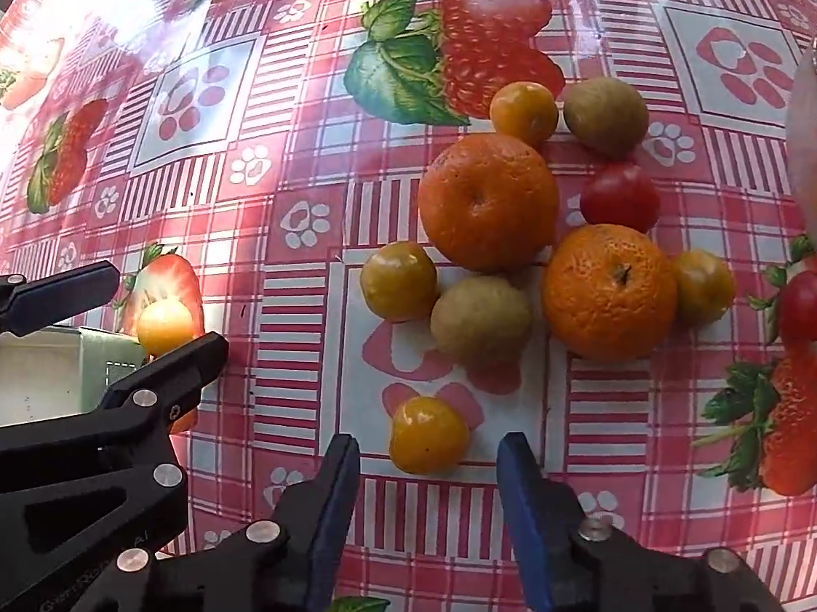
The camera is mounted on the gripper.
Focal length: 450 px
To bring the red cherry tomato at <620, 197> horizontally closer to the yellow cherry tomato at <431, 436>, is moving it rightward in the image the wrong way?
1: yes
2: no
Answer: 1
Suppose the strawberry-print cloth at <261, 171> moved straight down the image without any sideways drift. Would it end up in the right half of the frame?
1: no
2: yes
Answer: 1
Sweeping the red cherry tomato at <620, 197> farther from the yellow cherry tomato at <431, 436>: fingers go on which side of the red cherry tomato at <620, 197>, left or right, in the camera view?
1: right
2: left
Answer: 2
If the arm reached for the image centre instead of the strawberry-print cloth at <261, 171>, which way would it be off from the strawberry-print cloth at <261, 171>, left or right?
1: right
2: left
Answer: 1
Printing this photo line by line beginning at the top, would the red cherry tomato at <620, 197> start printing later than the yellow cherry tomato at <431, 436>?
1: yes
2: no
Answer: 2
